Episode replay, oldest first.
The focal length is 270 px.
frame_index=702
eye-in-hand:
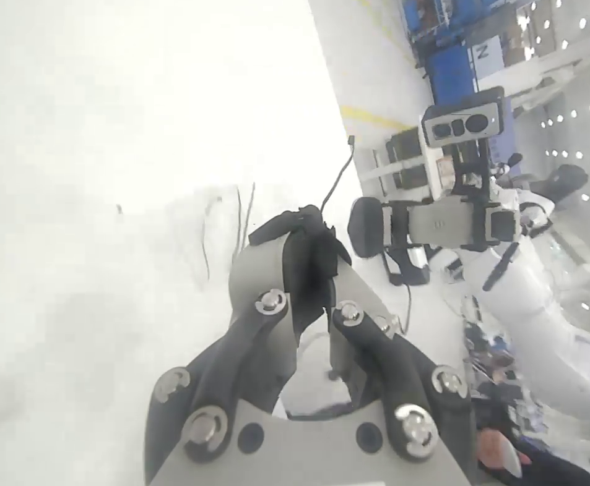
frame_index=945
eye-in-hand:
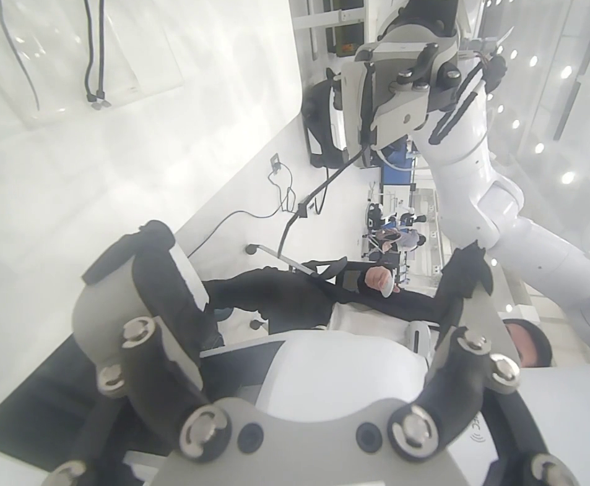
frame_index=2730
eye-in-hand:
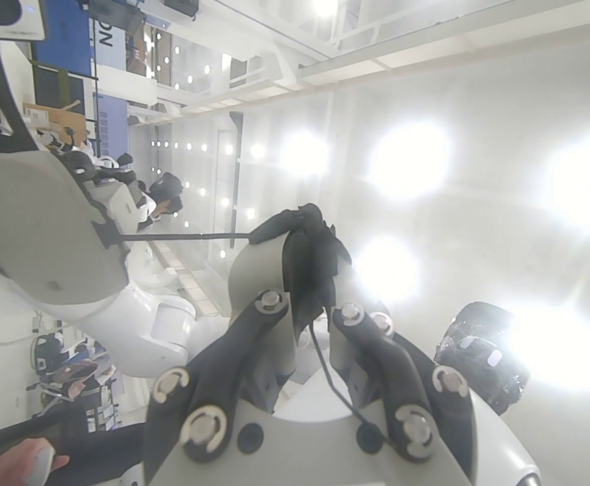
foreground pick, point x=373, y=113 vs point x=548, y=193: Point x=548, y=193.
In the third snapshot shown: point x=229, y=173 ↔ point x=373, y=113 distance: 141in.
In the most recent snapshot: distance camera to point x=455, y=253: 150in.
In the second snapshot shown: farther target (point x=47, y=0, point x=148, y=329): Point x=47, y=0.
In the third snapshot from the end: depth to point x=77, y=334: 8in.
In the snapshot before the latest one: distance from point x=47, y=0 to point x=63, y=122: 3in.
